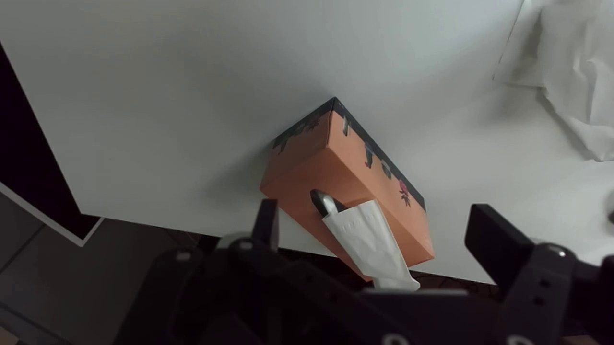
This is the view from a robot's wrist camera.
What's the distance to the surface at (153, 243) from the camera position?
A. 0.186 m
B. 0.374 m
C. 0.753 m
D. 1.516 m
D
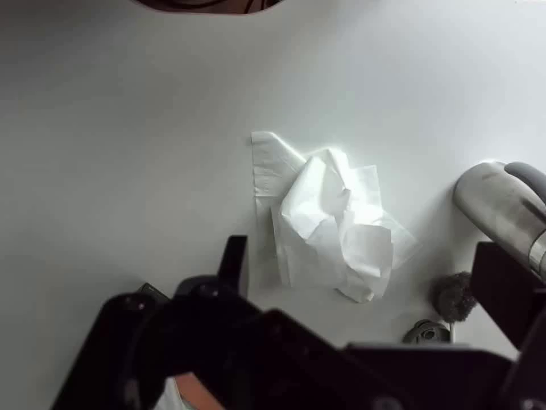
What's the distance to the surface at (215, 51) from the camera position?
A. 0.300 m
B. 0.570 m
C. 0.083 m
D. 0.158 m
B
